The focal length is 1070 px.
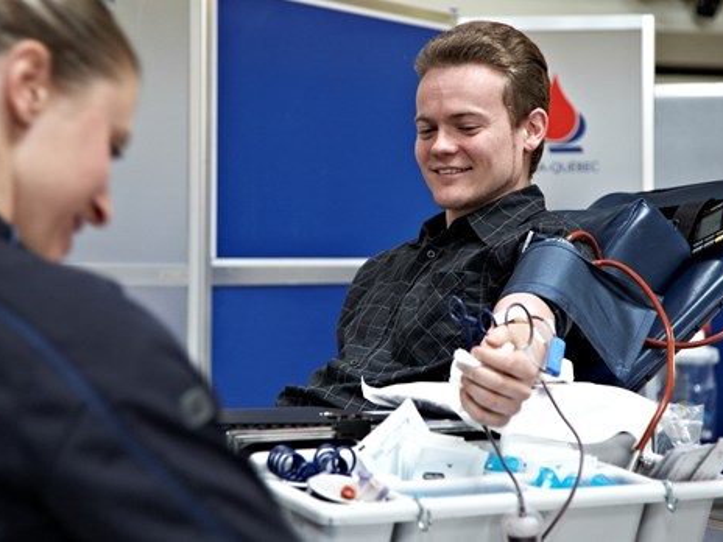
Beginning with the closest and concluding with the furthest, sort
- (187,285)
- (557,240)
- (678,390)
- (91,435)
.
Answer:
(91,435), (557,240), (187,285), (678,390)

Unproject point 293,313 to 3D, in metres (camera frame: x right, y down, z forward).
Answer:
(-0.23, 0.14, 3.60)

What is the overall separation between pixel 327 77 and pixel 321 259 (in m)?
0.63

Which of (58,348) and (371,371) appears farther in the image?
(371,371)

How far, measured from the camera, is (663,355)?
1.82 metres

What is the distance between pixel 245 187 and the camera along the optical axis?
3495 millimetres

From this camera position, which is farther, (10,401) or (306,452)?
(306,452)

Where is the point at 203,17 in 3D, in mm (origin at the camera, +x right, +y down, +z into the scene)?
(-502, -804, 3393)

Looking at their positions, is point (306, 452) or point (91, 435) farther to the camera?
point (306, 452)

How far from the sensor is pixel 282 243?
11.8 feet

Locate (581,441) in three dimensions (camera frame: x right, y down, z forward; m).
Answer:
(0.28, 0.22, 1.38)

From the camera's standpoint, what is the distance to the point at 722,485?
1.32 metres

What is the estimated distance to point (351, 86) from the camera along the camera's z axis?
3735 mm

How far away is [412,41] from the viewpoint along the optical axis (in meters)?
3.90

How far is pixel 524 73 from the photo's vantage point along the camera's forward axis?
6.37 ft

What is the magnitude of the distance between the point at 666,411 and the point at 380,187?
92.3 inches

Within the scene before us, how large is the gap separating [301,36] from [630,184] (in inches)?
56.7

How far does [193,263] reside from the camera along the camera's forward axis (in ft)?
11.2

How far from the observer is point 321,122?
3669 millimetres

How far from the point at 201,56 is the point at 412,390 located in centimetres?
214

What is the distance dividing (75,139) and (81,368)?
7.8 inches

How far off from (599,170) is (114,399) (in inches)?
149

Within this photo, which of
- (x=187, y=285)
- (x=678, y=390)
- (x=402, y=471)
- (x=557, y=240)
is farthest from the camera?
(x=678, y=390)
